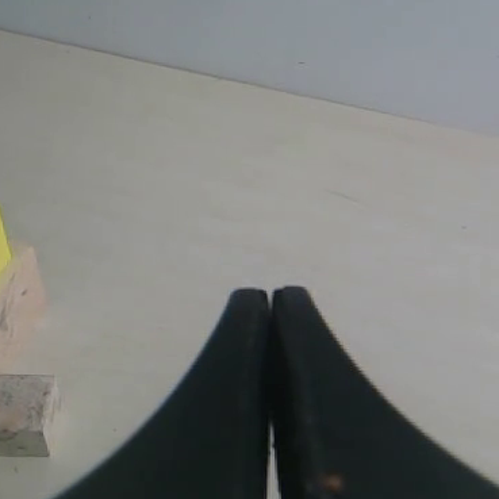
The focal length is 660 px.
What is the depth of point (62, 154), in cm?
66.7
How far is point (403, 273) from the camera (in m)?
0.590
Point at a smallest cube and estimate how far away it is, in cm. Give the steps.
Location: (25, 400)
Edge pixels: (20, 375), (20, 456)
Size in pixels = 456 - 375 = 81 px
Real size ≈ 5.3 cm
Distance from the camera = focal length * real size / size in pixels = 660 * 5.3 / 81 = 43.2 cm
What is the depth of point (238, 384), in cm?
8.3
